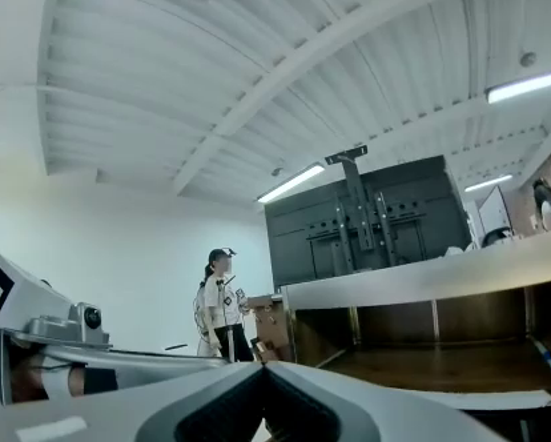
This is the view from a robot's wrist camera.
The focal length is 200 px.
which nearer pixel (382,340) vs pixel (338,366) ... pixel (338,366)
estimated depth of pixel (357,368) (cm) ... 51.7
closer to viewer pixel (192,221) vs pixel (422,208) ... pixel (422,208)
